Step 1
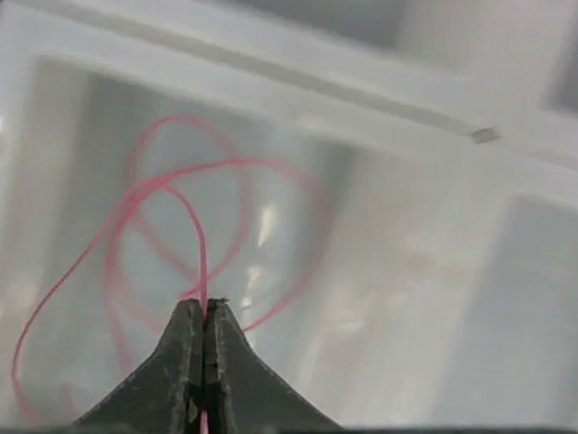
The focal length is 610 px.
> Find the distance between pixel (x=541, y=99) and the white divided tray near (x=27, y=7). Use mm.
122 mm
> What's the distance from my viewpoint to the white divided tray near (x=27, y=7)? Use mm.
It's 135 mm away.
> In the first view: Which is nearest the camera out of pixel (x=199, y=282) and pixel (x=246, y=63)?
pixel (x=246, y=63)
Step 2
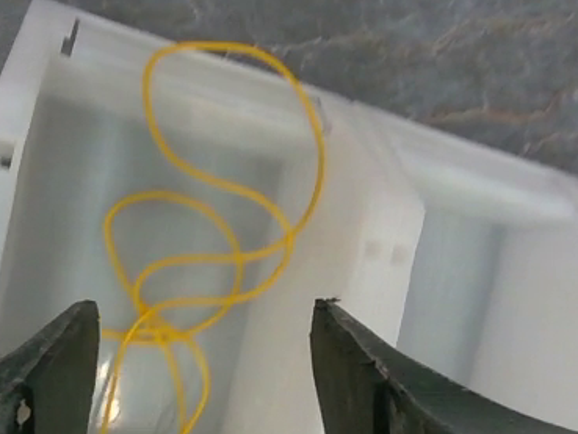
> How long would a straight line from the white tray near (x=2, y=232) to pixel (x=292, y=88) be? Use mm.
Around 119 mm, point to point.
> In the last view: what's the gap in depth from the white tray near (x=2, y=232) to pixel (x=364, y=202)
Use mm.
Estimated 43 mm.
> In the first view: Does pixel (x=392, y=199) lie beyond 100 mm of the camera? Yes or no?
Yes.
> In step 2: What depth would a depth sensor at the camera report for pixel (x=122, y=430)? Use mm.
236 mm or so.
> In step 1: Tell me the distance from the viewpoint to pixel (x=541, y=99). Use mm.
Around 154 mm.
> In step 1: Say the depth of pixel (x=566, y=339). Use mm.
Depth: 255 mm.
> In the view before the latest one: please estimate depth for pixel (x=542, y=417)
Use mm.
261 mm or so.
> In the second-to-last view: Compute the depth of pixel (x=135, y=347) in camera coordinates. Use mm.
The camera is 233 mm from pixel (x=135, y=347).
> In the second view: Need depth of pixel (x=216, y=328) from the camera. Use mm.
I'd say 251 mm.
